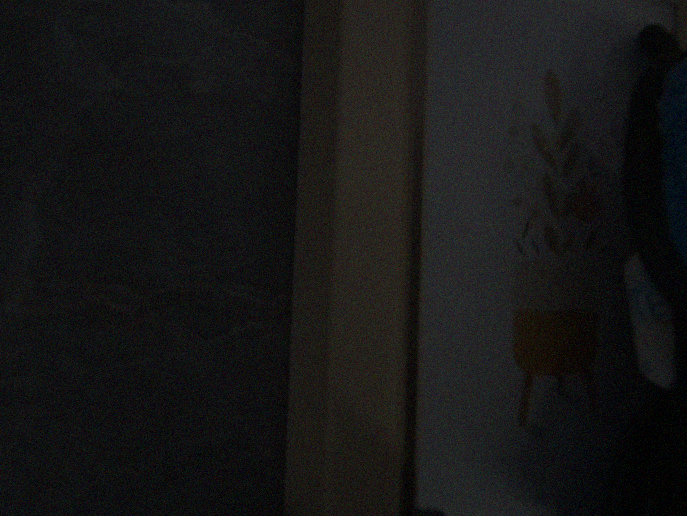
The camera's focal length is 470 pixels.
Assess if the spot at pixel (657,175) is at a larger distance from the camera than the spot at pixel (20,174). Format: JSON {"answer": true}
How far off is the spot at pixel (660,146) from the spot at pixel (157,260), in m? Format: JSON {"answer_m": 0.113}
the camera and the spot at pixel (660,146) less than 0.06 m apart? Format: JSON {"answer": false}
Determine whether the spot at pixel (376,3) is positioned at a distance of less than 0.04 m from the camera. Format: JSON {"answer": false}
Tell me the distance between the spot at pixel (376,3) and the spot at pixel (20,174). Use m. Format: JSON {"answer_m": 0.076}
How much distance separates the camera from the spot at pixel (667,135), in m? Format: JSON {"answer_m": 0.109}
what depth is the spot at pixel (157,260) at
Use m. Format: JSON {"answer_m": 0.093}
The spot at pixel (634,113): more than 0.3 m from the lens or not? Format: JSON {"answer": false}
